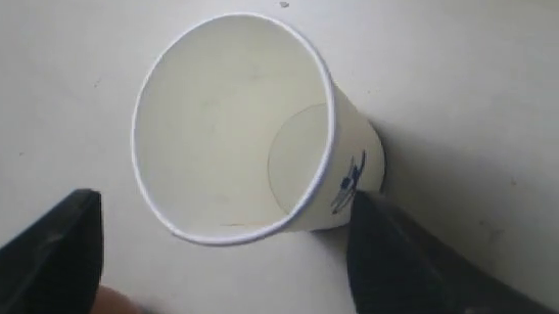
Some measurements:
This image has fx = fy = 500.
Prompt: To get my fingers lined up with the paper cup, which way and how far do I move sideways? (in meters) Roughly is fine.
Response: 0.01 m right.

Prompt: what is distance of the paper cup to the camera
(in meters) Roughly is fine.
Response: 0.23 m.

